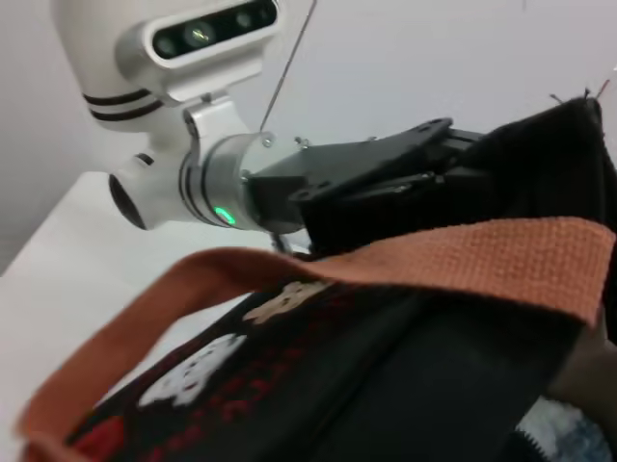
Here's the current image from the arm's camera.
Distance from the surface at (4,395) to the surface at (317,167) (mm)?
Best guess: 312 millimeters.
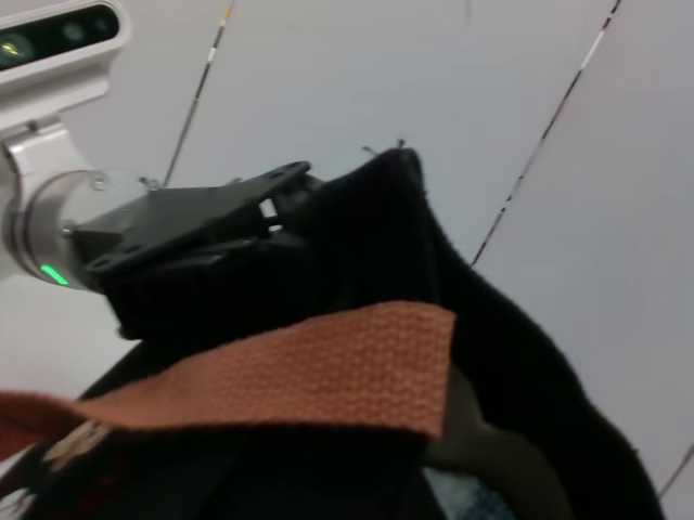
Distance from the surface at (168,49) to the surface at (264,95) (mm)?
Best guess: 109 millimeters.
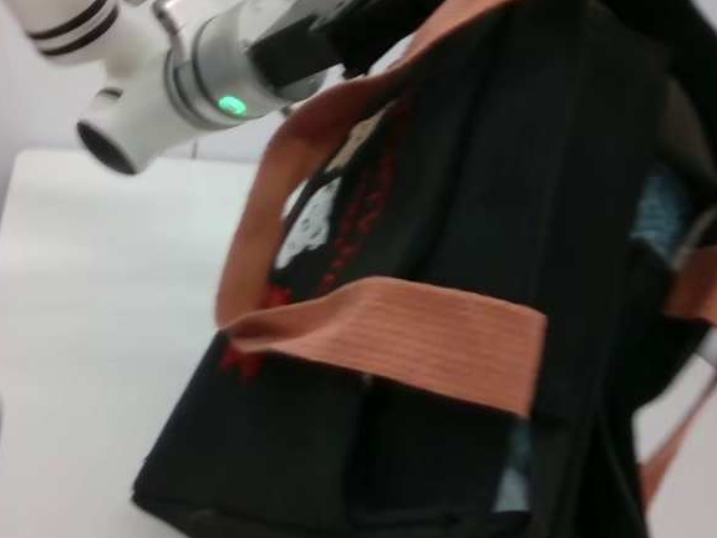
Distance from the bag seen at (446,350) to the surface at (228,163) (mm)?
Best guess: 732 millimeters.
